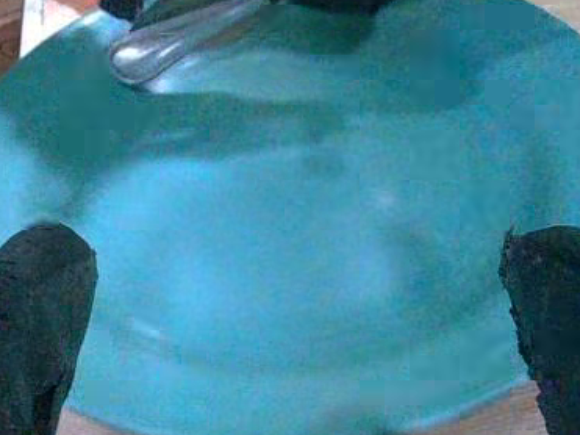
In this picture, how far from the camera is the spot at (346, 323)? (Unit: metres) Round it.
About 0.18 m.
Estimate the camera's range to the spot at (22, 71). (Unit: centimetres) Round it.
About 24 cm.
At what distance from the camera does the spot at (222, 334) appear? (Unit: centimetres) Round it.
About 18 cm.
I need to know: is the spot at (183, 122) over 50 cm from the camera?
No.
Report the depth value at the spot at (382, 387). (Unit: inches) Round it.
About 6 in.
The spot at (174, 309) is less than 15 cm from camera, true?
No.
